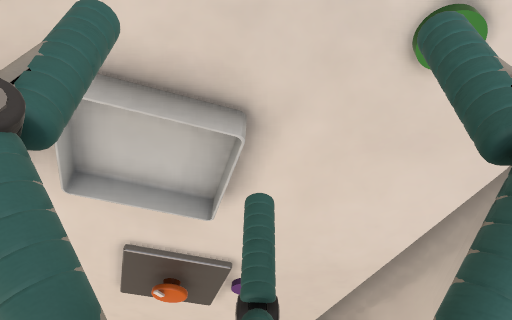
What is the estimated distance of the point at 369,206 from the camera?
0.432 m

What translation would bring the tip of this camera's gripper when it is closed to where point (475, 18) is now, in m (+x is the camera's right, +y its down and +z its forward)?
(0.148, -0.077, 0.121)

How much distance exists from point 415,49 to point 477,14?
0.043 m

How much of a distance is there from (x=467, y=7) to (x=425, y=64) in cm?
4.5

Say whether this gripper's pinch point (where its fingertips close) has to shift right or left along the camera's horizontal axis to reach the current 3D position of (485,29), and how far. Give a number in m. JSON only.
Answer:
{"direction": "right", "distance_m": 0.158}

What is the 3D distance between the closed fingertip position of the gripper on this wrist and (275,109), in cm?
20.2

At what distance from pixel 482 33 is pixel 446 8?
0.033m

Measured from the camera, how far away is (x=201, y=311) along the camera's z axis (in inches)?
27.84

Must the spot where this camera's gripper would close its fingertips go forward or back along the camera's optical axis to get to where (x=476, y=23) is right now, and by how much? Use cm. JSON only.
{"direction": "forward", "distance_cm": 12.4}

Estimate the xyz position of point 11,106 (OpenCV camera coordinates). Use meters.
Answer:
(-0.045, -0.010, 0.067)

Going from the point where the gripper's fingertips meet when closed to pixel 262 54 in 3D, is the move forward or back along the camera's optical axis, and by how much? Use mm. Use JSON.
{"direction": "forward", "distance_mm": 159}

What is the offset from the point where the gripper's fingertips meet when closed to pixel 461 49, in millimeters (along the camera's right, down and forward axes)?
(47, -6, -40)

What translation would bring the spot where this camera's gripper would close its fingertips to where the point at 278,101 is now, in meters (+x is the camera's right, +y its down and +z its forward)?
(0.017, -0.031, 0.193)

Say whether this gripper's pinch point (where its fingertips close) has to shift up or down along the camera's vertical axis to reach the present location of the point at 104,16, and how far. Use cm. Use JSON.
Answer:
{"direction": "up", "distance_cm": 1.9}

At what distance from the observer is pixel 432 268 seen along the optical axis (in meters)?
0.521

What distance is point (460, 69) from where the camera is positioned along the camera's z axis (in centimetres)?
8.6

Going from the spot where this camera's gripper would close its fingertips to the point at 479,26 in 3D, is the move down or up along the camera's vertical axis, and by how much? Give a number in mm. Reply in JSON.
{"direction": "up", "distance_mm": 73}

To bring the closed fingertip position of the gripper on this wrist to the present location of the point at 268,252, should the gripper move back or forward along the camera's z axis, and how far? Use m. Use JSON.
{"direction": "forward", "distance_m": 0.019}

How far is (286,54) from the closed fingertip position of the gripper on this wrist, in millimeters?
172

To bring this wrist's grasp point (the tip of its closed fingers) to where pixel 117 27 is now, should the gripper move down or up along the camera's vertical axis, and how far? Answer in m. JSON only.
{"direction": "up", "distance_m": 0.017}
